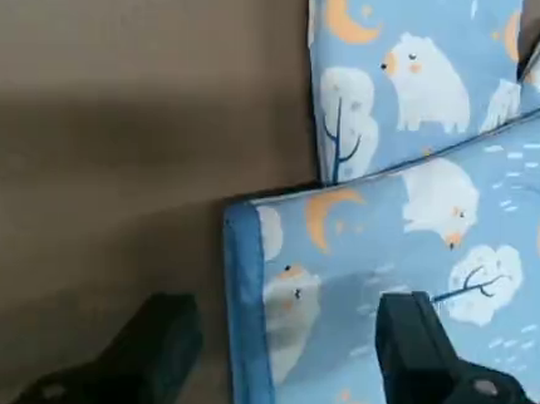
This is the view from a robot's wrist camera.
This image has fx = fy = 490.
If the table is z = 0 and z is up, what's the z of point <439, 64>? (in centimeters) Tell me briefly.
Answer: It's 1.9 cm up.
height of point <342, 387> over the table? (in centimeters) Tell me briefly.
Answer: Its height is 3.7 cm.
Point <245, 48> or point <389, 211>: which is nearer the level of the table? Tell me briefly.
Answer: It's point <245, 48>.
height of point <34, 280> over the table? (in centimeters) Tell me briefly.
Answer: It's 0.0 cm up.
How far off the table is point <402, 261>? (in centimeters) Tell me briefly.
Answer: It's 3.4 cm up.
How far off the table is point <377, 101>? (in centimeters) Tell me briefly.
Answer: Its height is 2.0 cm.
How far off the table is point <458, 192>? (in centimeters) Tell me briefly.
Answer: Its height is 3.3 cm.
